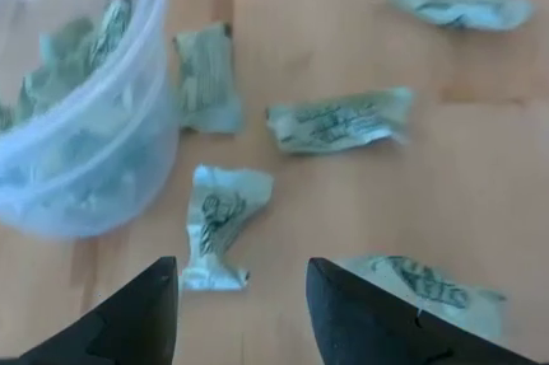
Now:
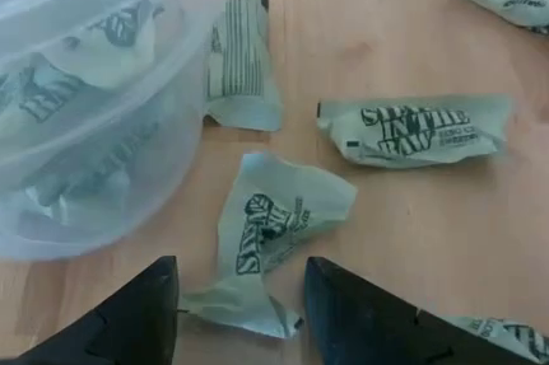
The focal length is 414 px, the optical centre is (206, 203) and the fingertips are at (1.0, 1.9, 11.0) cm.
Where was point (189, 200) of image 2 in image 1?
[174, 188]
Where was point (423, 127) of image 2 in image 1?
[341, 120]
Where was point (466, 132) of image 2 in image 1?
[372, 121]
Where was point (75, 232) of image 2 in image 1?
[102, 215]
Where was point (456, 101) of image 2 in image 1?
[367, 97]
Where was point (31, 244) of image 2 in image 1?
[74, 227]
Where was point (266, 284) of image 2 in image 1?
[222, 258]
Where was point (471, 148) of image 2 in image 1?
[376, 132]
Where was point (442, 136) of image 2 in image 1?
[355, 126]
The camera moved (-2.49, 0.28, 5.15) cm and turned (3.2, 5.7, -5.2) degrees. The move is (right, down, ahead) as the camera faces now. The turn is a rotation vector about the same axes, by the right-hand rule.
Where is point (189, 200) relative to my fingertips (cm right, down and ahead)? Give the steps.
In image 1: (174, 188)
Lens distortion: small
With the camera's turn undone = (174, 188) rotated by (-3.2, -5.7, 5.2) degrees = (133, 206)
Shift in x = 133 - 189 = -56 px
Pixels from centre = 133 - 206 = -73 px
Depth = (focal length × move right - pixels from centre × move ahead) / shift = (414 × (-2.49) - (-73) × 5.15) / (-56) = (-1030.86 - (-375.95)) / (-56) = -654.91 / (-56) = 11.7 cm
Right of the camera = (x - centre x) × depth / focal length = (189 - 206) × 11.7 / 414 = -0.5 cm
Down from the camera = (y - centre y) × depth / focal length = (200 - 203) × 11.7 / 414 = -0.1 cm
From the fingertips = (right, down, depth) - fingertips = (-0.5, -0.1, 11.7) - (1.0, 1.9, 11.0) = (-1.5, -2.0, 0.7) cm
Between the fingers? maybe
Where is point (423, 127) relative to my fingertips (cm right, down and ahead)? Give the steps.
In image 1: (341, 120)
Lens distortion: small
With the camera's turn undone = (341, 120) rotated by (-3.2, -5.7, 5.2) degrees = (301, 156)
Shift in x = 301 - 423 = -122 px
Pixels from centre = 301 - 206 = 95 px
Depth = (focal length × move right - pixels from centre × move ahead) / shift = (414 × (-2.49) - 95 × 5.15) / (-122) = (-1030.86 - 489.25) / (-122) = -1520.11 / (-122) = 12.5 cm
Right of the camera = (x - centre x) × depth / focal length = (423 - 206) × 12.5 / 414 = 6.6 cm
Down from the camera = (y - centre y) × depth / focal length = (127 - 203) × 12.5 / 414 = -2.3 cm
From the fingertips = (right, down, depth) - fingertips = (6.6, -2.3, 12.5) - (1.0, 1.9, 11.0) = (5.6, -4.2, 1.5) cm
Between the fingers? no
